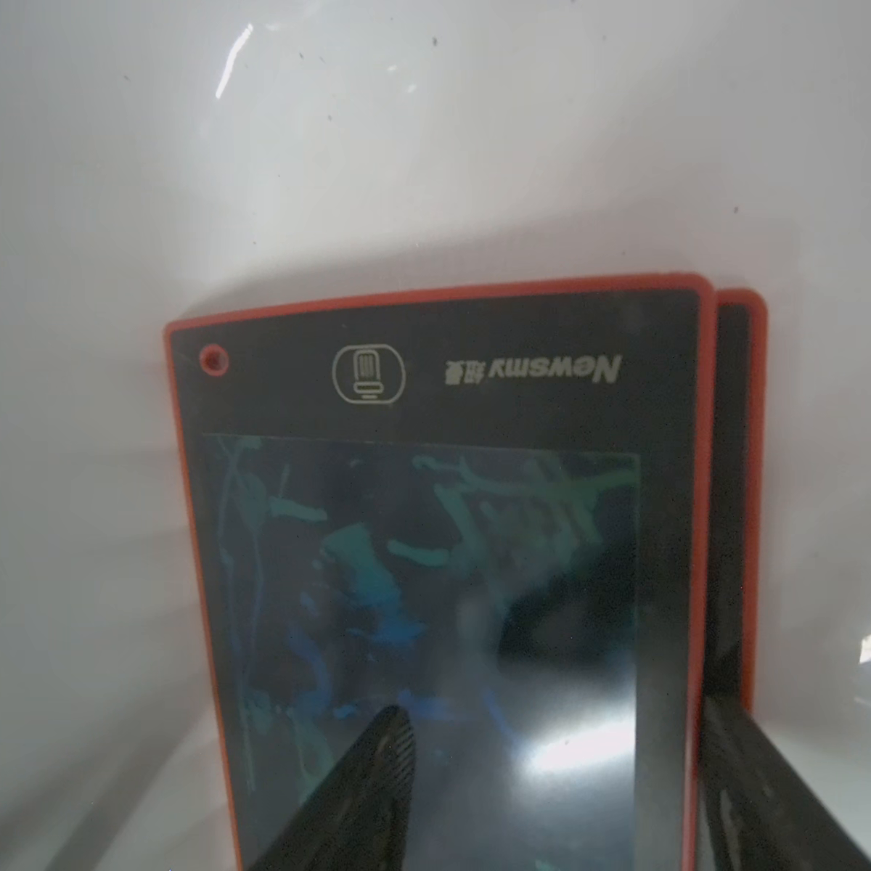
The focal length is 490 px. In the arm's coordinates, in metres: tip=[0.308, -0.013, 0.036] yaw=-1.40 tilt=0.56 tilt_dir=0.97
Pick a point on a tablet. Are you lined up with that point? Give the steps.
Tablet: pixel (443, 455)
Where the gripper would land: (523, 701)
Error right in the picture ≈ -0.018 m
Error up in the picture ≈ 0.048 m
Picture right, in the arm's axes = (cos(yaw), sin(yaw)) = (cos(-1.40), sin(-1.40)) = (0.170, -0.985)
Picture up, in the arm's axes = (-sin(yaw), cos(yaw)) = (0.985, 0.170)
Move = error right × picture right + error up × picture up = -0.018 × (0.170, -0.985) + 0.048 × (0.985, 0.170) = (0.044, 0.026) m
Target = tip + move = (0.308, -0.013) + (0.044, 0.026) = (0.352, 0.013) m
Distance to move = √(0.044² + 0.026²) = 0.051 m
Lined up (within 0.02 m)? 0.051 ≥ 0.02, so no
